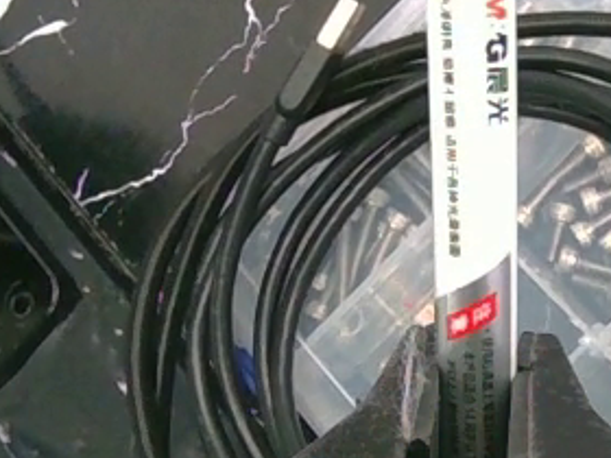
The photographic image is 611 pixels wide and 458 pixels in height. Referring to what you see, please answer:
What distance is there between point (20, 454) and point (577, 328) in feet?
0.652

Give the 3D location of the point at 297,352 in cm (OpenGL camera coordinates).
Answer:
(-0.1, -3.1, -24.8)

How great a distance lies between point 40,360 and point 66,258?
0.113 ft

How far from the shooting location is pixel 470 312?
0.113m

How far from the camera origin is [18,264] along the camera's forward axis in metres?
0.342

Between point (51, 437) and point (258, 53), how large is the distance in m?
0.141

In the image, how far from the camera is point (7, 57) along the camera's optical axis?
36.7cm

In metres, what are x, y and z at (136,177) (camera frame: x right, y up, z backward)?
(-0.053, 0.017, -0.334)

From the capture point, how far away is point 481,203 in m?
0.109

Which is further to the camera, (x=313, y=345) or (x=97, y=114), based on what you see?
(x=97, y=114)

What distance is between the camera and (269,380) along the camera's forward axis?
24.1cm

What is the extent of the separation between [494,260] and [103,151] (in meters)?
0.248

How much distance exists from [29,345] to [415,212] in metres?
0.155

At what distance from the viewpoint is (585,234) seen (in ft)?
0.727

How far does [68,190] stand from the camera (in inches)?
13.60

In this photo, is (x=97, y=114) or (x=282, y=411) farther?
(x=97, y=114)

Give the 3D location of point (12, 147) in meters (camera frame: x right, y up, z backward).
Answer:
(-0.097, 0.028, -0.359)

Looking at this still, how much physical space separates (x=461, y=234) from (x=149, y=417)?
0.534 ft

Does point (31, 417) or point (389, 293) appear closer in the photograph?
point (389, 293)

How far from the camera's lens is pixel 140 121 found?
1.106ft

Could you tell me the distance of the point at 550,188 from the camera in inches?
8.94
